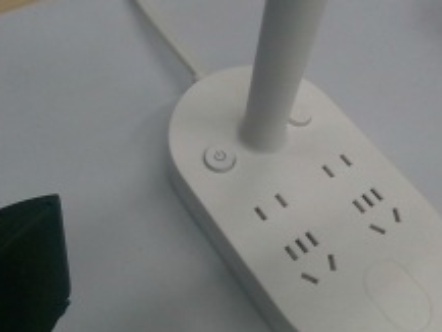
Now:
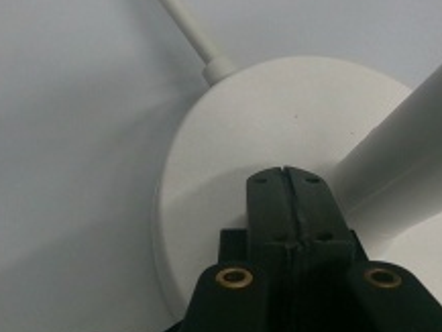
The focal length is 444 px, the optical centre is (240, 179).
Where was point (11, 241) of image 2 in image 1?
[102, 169]
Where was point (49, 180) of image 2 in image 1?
[119, 142]
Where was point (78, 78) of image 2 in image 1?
[131, 93]
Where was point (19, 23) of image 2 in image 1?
[100, 69]
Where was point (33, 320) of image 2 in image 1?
[115, 203]
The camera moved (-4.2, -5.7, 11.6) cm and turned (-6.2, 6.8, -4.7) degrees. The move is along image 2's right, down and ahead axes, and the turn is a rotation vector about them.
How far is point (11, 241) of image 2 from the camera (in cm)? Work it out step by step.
In image 1: (102, 169)
Lens distortion: small
Corrected for the turn = (102, 169) rotated by (6.2, -6.8, 4.7) degrees = (43, 105)
Disparity in y = 105 − 241 = -136 px
Pixels from centre = 105 − 179 = -74 px
Depth = (focal length × move down − pixels from centre × move ahead) ÷ disparity = (444 × (-5.7) − (-74) × 11.6) ÷ (-136) = (-2530.8 − (-858.4)) ÷ (-136) = -1672.4 ÷ (-136) = 12.3 cm
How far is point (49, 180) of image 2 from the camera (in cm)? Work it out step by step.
In image 1: (119, 142)
Lens distortion: small
Corrected for the turn = (119, 142) rotated by (6.2, -6.8, 4.7) degrees = (63, 78)
Disparity in y = 78 − 180 = -102 px
Pixels from centre = 78 − 179 = -101 px
Depth = (focal length × move down − pixels from centre × move ahead) ÷ disparity = (444 × (-5.7) − (-101) × 11.6) ÷ (-102) = (-2530.8 − (-1171.6)) ÷ (-102) = -1359.2 ÷ (-102) = 13.3 cm
